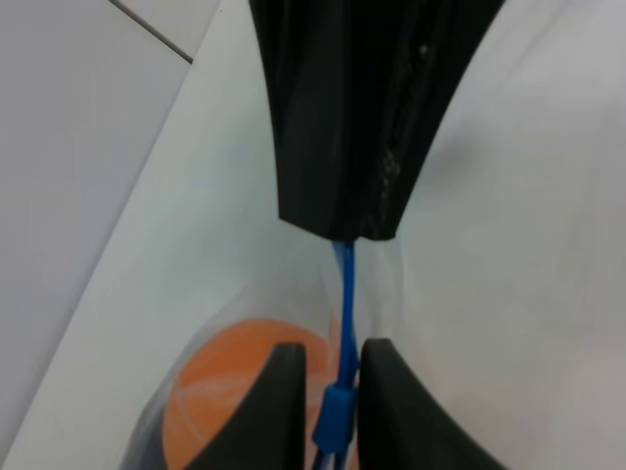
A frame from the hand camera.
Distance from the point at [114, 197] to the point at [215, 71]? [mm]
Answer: 154 millimetres.
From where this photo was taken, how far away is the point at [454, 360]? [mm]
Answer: 284 millimetres.
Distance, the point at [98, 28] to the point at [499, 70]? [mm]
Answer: 352 millimetres.
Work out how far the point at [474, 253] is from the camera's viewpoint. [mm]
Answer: 303 millimetres.
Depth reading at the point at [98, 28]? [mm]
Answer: 517 millimetres.
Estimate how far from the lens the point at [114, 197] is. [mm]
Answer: 561 millimetres.
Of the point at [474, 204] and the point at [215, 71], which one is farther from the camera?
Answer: The point at [215, 71].
